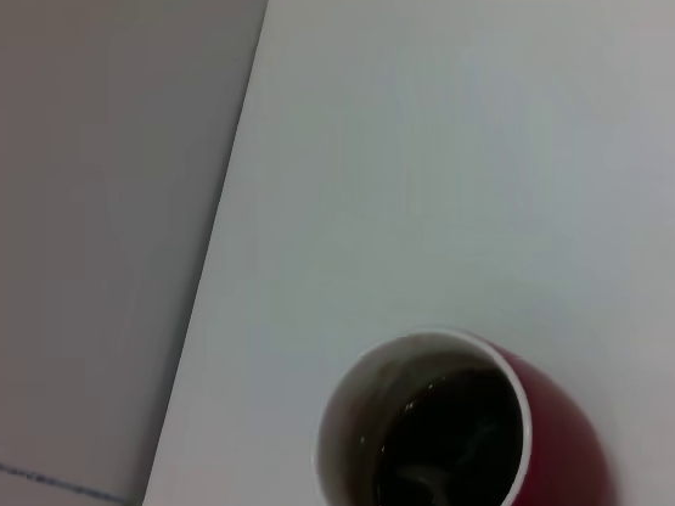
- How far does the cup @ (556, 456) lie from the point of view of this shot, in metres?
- 0.256 metres.
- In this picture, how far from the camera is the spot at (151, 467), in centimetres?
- 42.2 centimetres.
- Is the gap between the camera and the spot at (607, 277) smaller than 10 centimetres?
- Nope.
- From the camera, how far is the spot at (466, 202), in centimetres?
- 37.6 centimetres.
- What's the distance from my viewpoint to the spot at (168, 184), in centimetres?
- 45.8 centimetres.
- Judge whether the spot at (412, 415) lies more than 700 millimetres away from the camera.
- Nope.
